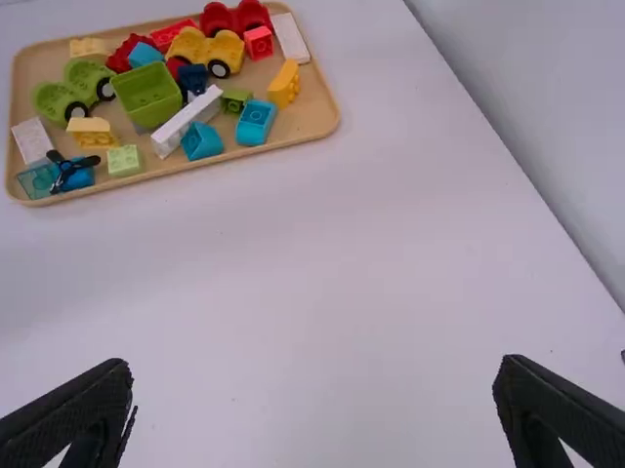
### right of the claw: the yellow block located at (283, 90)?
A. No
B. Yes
A. No

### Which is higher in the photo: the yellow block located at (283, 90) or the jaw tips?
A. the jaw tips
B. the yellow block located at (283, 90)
B. the yellow block located at (283, 90)

